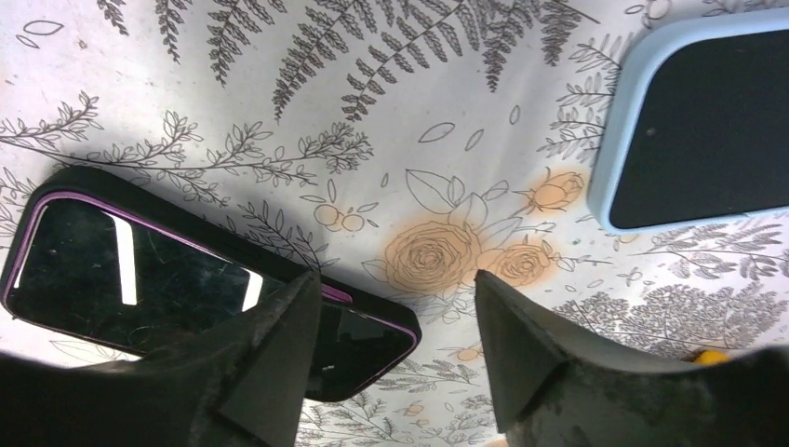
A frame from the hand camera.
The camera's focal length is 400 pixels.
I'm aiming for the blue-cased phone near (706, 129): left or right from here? Right.
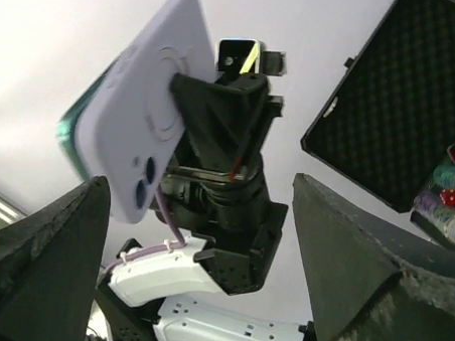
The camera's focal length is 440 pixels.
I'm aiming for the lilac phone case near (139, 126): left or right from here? Left.
